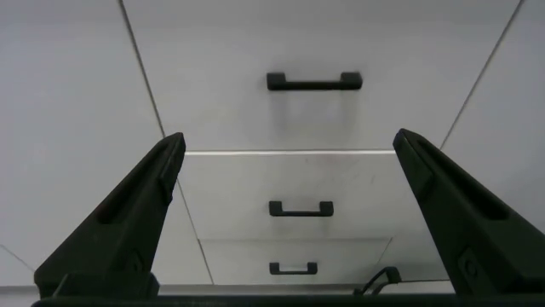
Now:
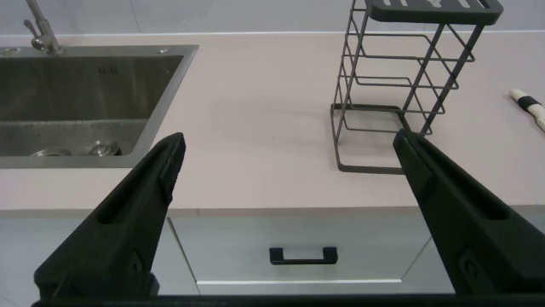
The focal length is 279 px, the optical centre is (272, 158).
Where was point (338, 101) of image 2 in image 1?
out of view
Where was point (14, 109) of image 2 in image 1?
out of view
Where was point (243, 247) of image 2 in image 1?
[226, 46]
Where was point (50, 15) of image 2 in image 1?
out of view
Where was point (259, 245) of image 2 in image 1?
[248, 38]
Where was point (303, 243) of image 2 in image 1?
[312, 32]
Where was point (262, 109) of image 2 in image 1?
out of view
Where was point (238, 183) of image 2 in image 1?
out of view
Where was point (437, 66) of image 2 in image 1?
out of view
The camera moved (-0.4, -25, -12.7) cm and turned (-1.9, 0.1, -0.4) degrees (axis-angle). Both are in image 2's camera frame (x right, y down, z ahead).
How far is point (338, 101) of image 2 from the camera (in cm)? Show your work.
In image 1: out of view, so can't triangulate
Depth by eye ≈ 49.7 cm
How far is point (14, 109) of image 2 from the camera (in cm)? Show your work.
In image 1: out of view, so can't triangulate
Depth by eye ≈ 70.6 cm
